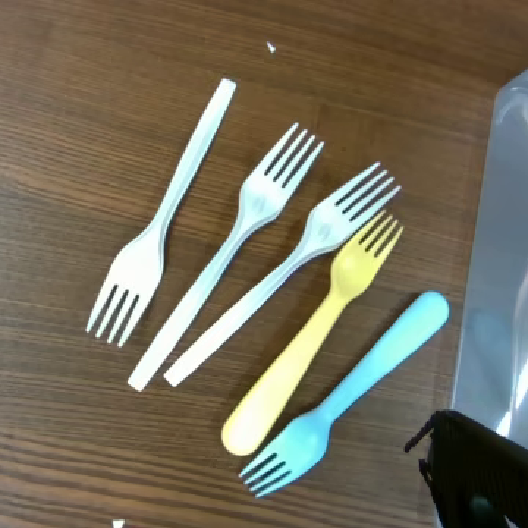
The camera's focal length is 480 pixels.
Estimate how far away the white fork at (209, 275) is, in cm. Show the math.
True size ≈ 17.8 cm
Opposite edges: (134, 388), (305, 132)
Apparent size = sqrt((305 - 134)^2 + (388 - 132)^2) = 308 px
Distance from the camera = focal length * true size / apparent size = 480 * 17.8 / 308 = 27.7 cm
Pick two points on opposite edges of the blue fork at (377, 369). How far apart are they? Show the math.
True size ≈ 15.5 cm
Opposite edges: (253, 492), (446, 302)
Apparent size = sqrt((446 - 253)^2 + (492 - 302)^2) = 271 px
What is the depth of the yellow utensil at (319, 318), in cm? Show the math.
True size ≈ 16.6 cm
Opposite edges: (231, 452), (389, 214)
Apparent size = sqrt((389 - 231)^2 + (452 - 214)^2) = 286 px
Distance from the camera = focal length * true size / apparent size = 480 * 16.6 / 286 = 27.9 cm
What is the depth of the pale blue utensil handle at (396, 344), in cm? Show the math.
True size ≈ 10.0 cm
Opposite edges: (324, 417), (443, 298)
Apparent size = sqrt((443 - 324)^2 + (417 - 298)^2) = 168 px
Distance from the camera = focal length * true size / apparent size = 480 * 10.0 / 168 = 28.6 cm
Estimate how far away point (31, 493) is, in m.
0.23
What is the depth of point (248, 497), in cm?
25.2
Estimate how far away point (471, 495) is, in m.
0.08
